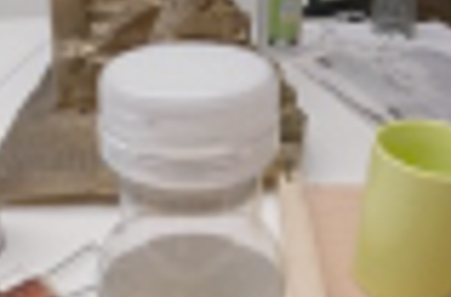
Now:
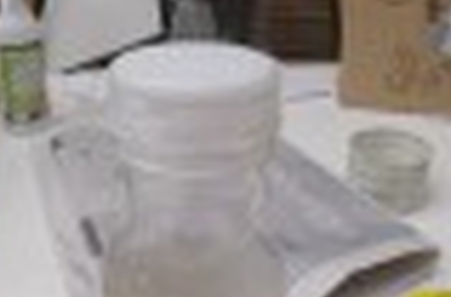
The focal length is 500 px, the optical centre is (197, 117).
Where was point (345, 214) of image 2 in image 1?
out of view
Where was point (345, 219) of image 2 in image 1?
out of view
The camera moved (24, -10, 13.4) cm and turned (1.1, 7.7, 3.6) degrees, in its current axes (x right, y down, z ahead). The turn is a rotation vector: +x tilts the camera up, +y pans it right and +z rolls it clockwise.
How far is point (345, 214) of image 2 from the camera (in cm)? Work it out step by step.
In image 1: out of view, so can't triangulate
Depth by eye ~ 41.3 cm
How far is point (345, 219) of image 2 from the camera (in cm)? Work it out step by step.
In image 1: out of view, so can't triangulate
Depth by eye ~ 40.5 cm
